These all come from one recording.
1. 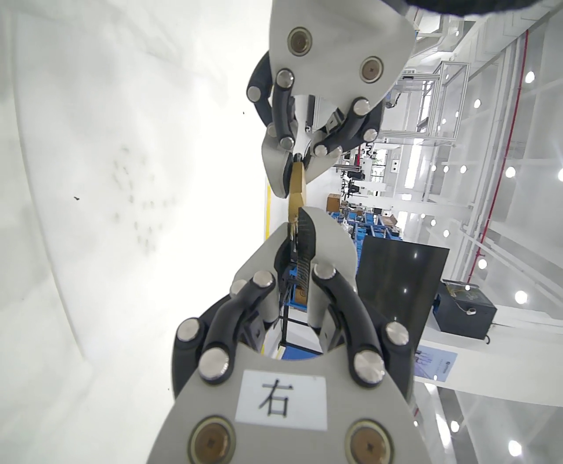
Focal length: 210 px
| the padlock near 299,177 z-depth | 5.4 in. |
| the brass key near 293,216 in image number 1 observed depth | 5.0 in. |
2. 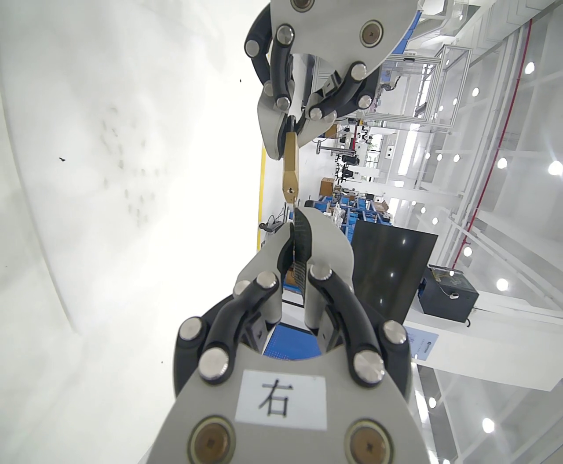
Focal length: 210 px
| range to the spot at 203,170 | 12.5 in. |
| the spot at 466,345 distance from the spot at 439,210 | 164.5 in. |
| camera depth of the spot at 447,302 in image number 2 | 96.2 in. |
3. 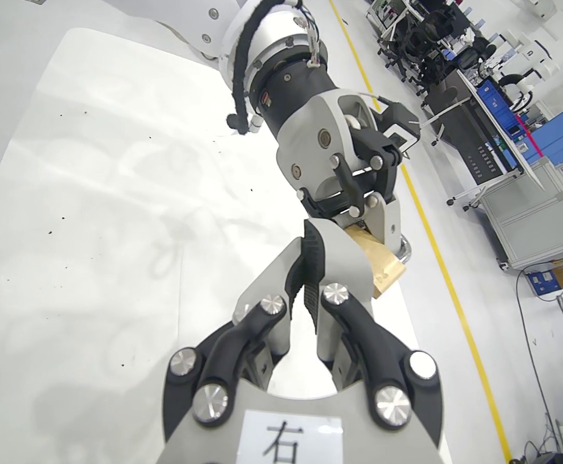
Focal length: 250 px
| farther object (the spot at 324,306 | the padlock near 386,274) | The padlock near 386,274. |
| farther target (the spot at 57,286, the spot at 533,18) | The spot at 533,18. |
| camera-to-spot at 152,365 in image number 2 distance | 11.8 in. |
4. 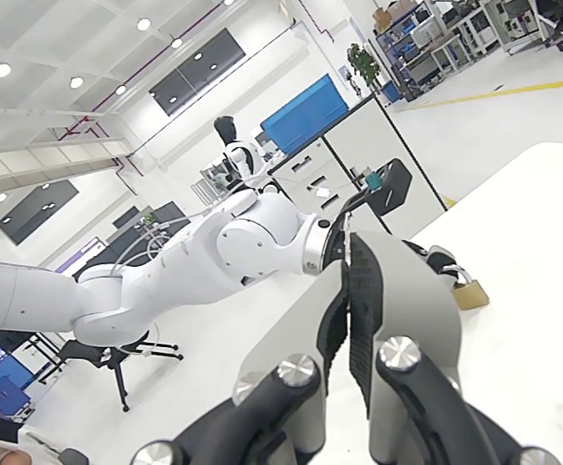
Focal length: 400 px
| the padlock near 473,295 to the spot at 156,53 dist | 265.5 in. |
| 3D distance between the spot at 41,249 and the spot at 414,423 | 279.5 in. |
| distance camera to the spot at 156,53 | 246.6 in. |
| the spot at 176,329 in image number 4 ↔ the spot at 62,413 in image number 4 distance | 66.3 in. |
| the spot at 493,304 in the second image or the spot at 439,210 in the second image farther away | The spot at 439,210 in the second image. |
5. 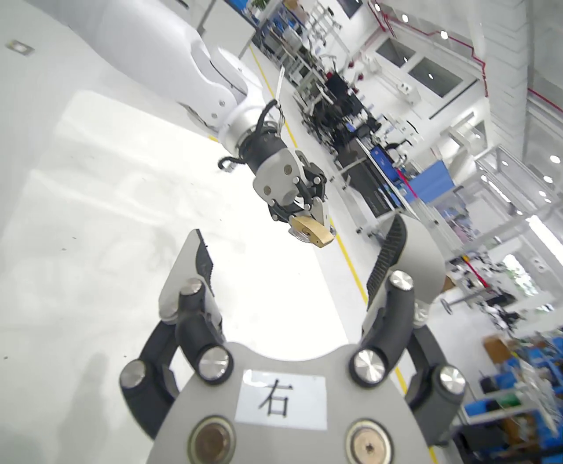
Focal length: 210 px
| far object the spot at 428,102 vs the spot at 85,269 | The spot at 428,102. |
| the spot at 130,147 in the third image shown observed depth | 14.2 in. |
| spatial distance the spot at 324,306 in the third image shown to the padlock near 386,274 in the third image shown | 2.9 in. |
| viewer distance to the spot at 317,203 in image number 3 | 7.0 in. |
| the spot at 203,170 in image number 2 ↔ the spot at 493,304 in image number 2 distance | 146.7 in. |
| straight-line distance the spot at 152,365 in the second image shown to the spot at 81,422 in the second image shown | 4.1 in. |
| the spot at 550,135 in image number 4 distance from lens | 92.5 in. |
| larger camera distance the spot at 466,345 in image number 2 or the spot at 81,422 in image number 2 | The spot at 466,345 in image number 2. |
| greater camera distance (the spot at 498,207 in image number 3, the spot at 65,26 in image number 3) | The spot at 498,207 in image number 3. |
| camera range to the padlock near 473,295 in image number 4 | 17.3 in. |
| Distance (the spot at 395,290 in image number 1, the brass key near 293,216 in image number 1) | 87.0 in. |
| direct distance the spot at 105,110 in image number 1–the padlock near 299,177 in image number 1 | 7.7 in. |
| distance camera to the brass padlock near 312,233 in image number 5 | 9.1 in. |
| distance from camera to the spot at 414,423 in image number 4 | 2.9 in. |
